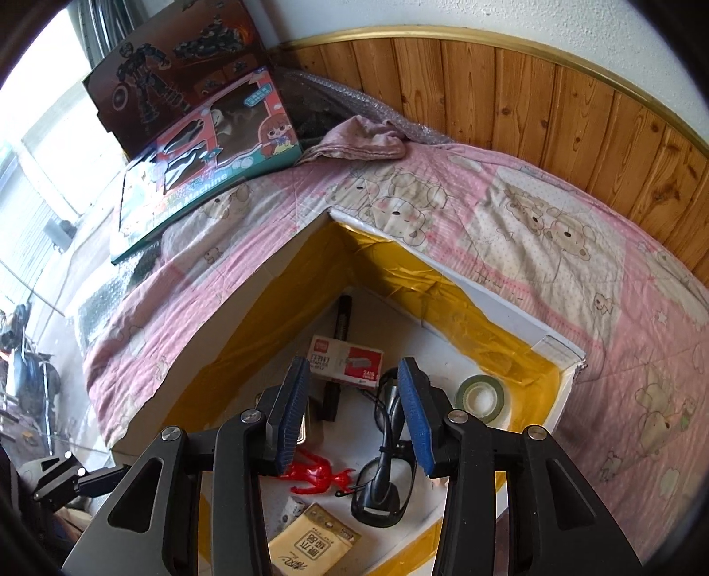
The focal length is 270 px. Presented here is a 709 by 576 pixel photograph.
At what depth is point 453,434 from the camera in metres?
0.071

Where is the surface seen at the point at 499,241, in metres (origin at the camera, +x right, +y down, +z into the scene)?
(0.190, -0.067, 0.309)

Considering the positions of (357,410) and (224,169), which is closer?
(357,410)

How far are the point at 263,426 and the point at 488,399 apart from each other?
0.219 metres

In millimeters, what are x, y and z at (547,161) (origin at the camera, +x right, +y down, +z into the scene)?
(321, -216, 322)

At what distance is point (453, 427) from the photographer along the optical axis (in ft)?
0.235

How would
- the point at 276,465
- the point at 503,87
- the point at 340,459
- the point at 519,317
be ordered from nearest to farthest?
1. the point at 276,465
2. the point at 519,317
3. the point at 340,459
4. the point at 503,87

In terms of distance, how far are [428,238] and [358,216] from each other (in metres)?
0.108

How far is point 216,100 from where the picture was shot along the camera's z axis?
1.480 feet

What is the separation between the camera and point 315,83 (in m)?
0.470

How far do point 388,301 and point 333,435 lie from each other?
0.478 feet

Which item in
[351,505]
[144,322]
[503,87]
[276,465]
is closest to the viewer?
[276,465]

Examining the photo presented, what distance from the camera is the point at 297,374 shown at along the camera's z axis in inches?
4.09

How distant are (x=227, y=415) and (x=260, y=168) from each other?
1.261ft

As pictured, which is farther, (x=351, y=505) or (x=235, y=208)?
(x=235, y=208)

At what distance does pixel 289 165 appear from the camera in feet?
1.429

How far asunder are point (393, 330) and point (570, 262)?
0.255m

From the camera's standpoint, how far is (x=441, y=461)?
0.064 meters

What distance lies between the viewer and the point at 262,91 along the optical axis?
1.392ft

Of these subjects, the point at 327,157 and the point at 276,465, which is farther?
the point at 327,157

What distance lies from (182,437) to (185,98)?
28.77 inches

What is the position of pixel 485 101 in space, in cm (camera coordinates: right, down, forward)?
(21.5, -30.9, 31.9)

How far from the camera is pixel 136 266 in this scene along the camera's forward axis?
1.397 feet
